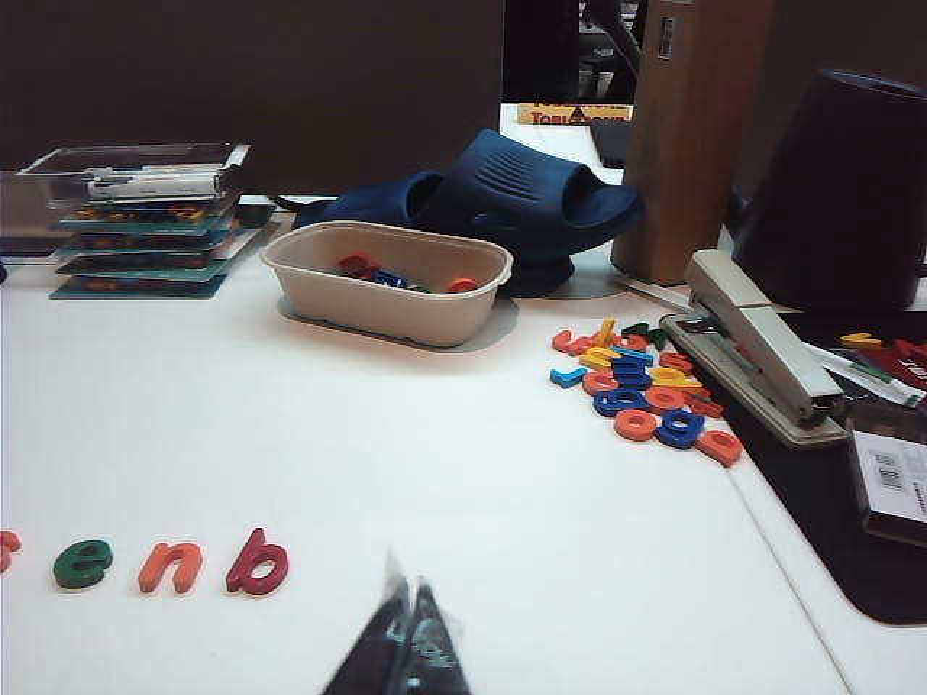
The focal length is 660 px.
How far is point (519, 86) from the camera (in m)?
2.813
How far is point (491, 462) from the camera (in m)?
0.363
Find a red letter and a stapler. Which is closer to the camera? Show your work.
Red letter: at (255, 550), depth ≈ 29.7 cm
Stapler: at (732, 333), depth ≈ 43.2 cm
Comparison: 29.7 < 43.2
Closer: red letter
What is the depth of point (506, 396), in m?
0.420
